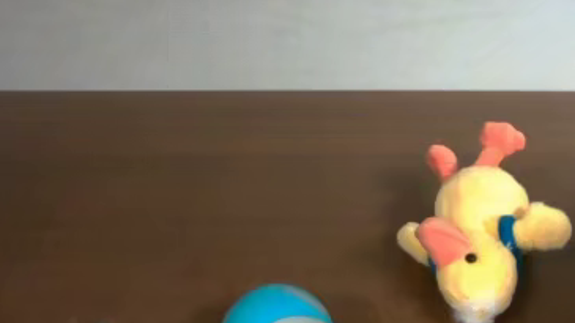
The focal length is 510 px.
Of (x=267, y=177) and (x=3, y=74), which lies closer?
(x=267, y=177)

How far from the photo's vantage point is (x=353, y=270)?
353 millimetres

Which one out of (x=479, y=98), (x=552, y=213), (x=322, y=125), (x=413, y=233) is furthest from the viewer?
(x=479, y=98)

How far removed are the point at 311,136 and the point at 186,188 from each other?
5.45 inches

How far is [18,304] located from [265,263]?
156 millimetres

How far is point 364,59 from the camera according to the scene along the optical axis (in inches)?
23.52

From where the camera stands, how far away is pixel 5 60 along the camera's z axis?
64.4cm

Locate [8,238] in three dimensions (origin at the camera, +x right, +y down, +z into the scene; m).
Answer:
(-0.203, 0.057, 0.412)

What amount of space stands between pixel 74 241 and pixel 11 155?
0.560ft

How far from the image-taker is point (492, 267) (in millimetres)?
284

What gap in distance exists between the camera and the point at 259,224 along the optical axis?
40.6cm

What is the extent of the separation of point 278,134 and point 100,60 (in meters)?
0.24

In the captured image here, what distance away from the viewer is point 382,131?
524mm

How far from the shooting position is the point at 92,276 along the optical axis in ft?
1.21

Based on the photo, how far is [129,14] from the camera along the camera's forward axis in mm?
601

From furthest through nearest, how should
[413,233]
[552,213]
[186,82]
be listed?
[186,82]
[413,233]
[552,213]

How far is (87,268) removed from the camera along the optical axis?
14.84 inches

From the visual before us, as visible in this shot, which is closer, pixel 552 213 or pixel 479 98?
pixel 552 213

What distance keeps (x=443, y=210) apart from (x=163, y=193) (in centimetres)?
24.0

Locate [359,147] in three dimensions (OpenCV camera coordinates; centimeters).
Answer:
(7.2, -1.4, 50.0)

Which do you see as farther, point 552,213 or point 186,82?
point 186,82

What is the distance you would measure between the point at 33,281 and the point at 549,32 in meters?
0.56

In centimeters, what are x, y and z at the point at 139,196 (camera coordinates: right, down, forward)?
(-12.1, 2.9, 45.0)
